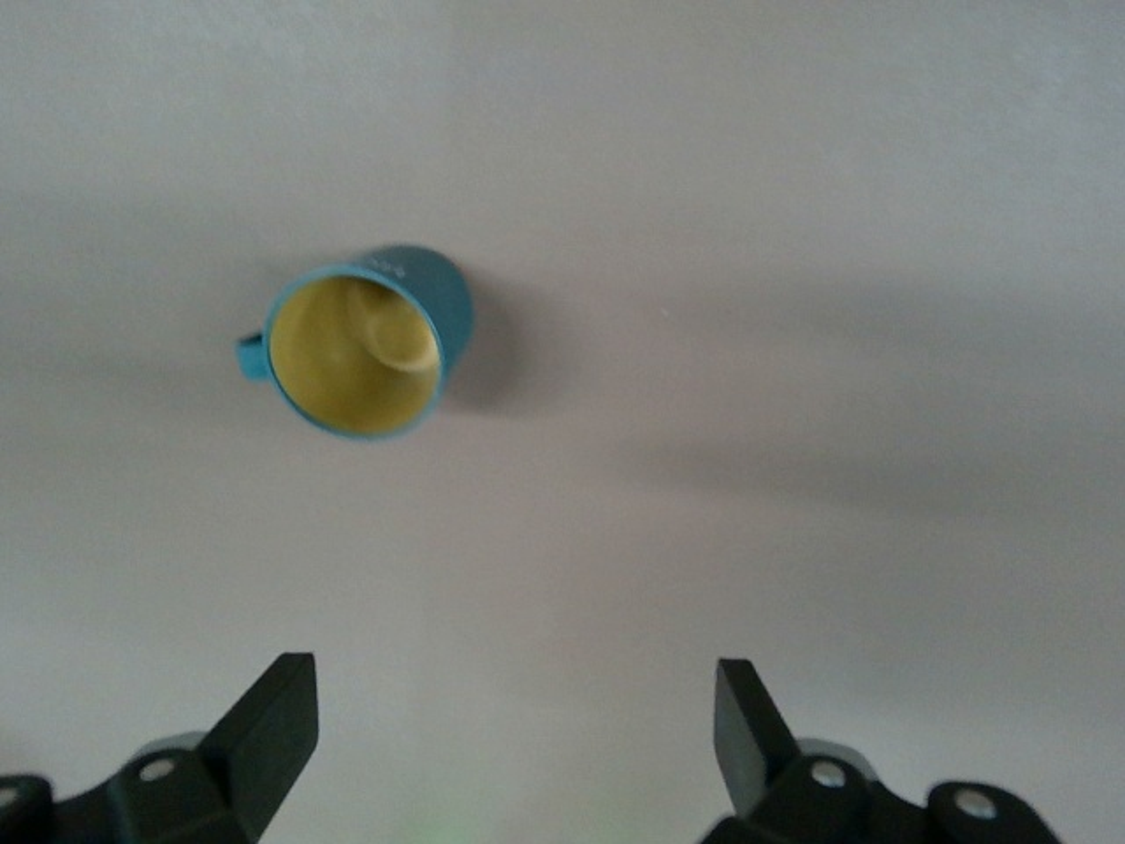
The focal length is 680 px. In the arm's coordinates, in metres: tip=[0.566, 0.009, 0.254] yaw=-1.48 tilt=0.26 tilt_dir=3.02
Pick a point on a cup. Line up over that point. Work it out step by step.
Cup: at (361, 343)
Where the gripper would land: (568, 368)
Error right in the image ≈ -0.122 m
Error up in the image ≈ 0.016 m
Image right, in the arm's axes = (cos(yaw), sin(yaw)) = (cos(-1.48), sin(-1.48)) = (0.091, -0.996)
Image up, in the arm's axes = (-sin(yaw), cos(yaw)) = (0.996, 0.091)
Move = error right × image right + error up × image up = -0.122 × (0.091, -0.996) + 0.016 × (0.996, 0.091) = (0.005, 0.123) m
New position = tip + move = (0.566, 0.009) + (0.005, 0.123) = (0.571, 0.132) m
Length of the move = √(0.005² + 0.123²) = 0.123 m
Lined up to begin with (within 0.02 m)? 0.123 ≥ 0.02, so no
